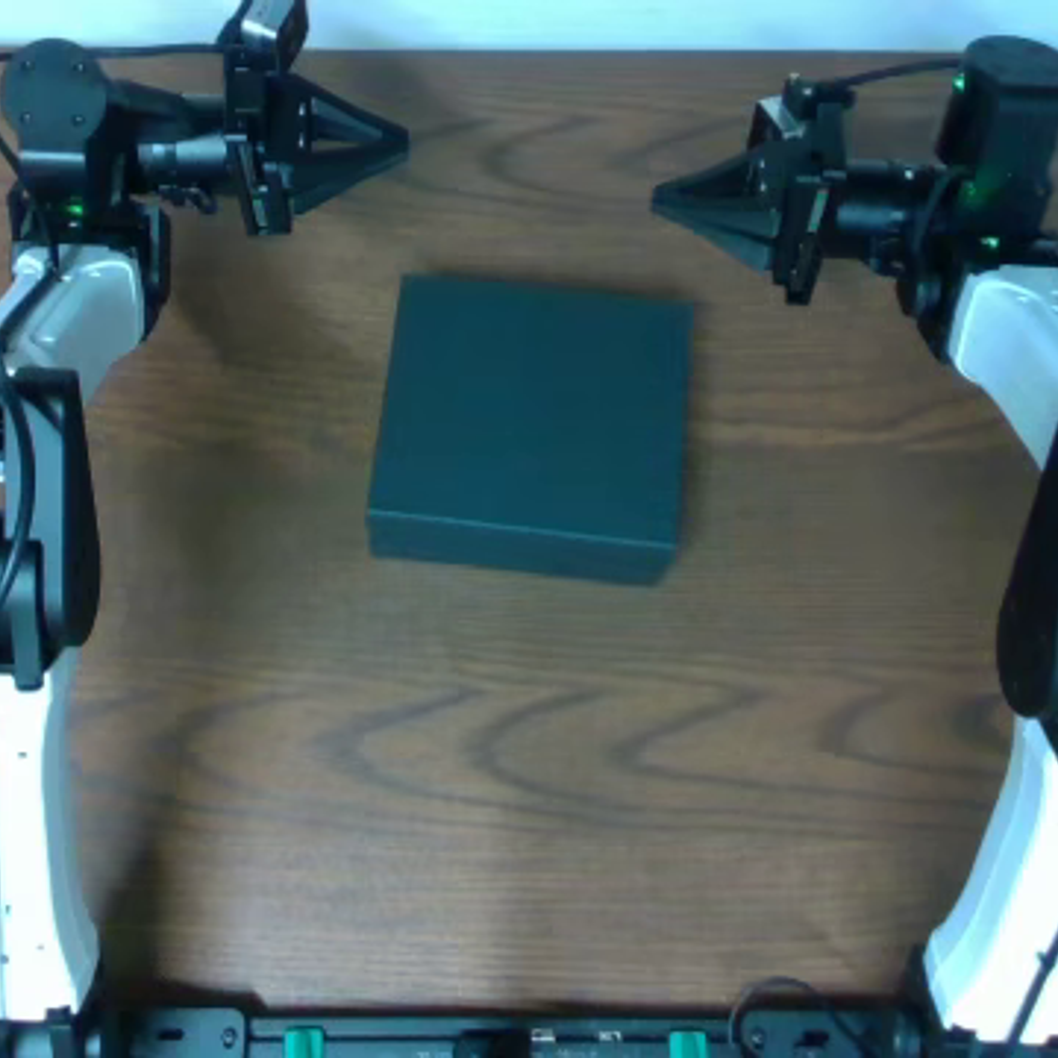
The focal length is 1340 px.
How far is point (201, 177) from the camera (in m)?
0.775
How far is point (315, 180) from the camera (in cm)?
77.9
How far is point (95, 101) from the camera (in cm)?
69.3
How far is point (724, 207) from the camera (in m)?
0.779
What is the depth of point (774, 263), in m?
0.790
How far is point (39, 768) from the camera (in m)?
0.630
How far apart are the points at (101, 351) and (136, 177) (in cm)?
12.7
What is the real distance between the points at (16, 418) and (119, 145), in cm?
22.6
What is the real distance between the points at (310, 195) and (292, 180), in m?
0.023
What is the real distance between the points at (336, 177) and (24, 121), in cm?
18.1
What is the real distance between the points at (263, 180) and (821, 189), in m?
0.318
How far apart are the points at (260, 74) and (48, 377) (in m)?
0.259
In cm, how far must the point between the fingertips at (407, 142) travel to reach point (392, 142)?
1.1
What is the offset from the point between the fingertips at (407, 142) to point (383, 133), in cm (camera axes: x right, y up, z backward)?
-1.4, 0.3, 0.6
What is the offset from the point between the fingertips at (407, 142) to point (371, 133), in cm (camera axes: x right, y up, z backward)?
-2.1, 0.5, 0.2
